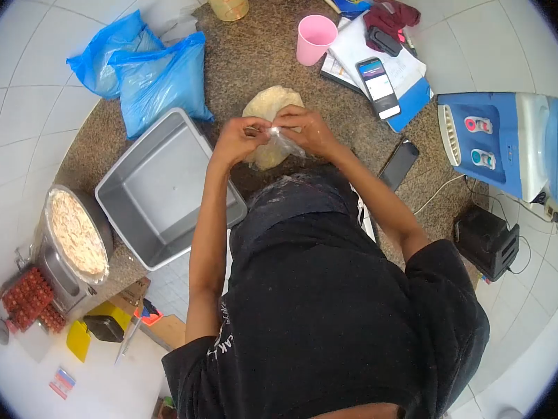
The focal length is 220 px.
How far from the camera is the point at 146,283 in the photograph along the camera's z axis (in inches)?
70.62

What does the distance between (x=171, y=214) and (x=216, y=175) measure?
0.325 meters

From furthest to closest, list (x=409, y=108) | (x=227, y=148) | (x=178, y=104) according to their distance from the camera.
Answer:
(x=409, y=108) → (x=178, y=104) → (x=227, y=148)

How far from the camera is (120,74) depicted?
1.138 feet

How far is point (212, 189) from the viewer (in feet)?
1.273

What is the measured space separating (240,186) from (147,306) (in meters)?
2.177

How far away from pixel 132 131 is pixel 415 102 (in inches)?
32.71

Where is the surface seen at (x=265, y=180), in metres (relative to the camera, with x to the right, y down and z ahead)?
(-0.036, -0.080, 0.586)

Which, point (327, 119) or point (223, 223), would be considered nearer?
point (223, 223)

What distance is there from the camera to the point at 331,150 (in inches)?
15.66

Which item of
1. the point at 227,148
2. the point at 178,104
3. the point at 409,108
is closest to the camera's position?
the point at 227,148

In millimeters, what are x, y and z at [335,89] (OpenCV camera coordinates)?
(154, -318, 497)

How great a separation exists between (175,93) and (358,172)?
1.526 feet

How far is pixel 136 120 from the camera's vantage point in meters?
0.445

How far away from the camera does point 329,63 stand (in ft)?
1.485

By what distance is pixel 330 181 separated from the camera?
455mm

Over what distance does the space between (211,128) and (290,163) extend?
0.765 feet

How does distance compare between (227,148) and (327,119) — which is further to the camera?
(327,119)

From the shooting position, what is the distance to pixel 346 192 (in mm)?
448

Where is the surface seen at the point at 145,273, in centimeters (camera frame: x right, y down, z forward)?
(-53.3, 25.9, 71.4)

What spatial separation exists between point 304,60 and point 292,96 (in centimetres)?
13.0

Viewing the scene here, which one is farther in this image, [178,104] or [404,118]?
[404,118]

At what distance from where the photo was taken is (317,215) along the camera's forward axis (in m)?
0.358
